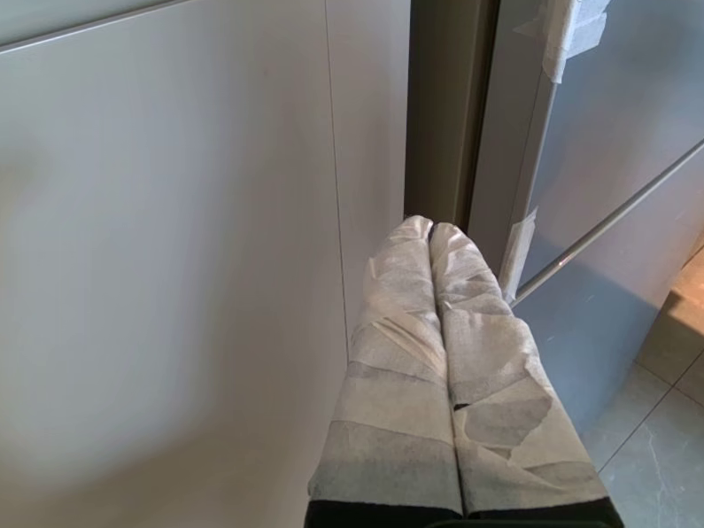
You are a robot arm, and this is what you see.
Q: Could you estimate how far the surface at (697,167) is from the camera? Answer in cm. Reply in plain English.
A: Its depth is about 70.3 cm.
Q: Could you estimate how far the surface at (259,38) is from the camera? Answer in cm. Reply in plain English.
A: Its depth is about 29.4 cm.
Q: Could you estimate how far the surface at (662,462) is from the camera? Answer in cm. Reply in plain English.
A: Its depth is about 119.5 cm.
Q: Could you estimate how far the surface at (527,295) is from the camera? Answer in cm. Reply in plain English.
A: Its depth is about 51.0 cm.
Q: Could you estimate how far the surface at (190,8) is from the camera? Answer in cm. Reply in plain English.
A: Its depth is about 26.3 cm.
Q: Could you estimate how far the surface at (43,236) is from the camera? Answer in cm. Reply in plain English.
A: Its depth is about 27.3 cm.
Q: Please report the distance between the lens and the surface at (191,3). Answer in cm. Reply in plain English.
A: The camera is 26.2 cm from the surface at (191,3).
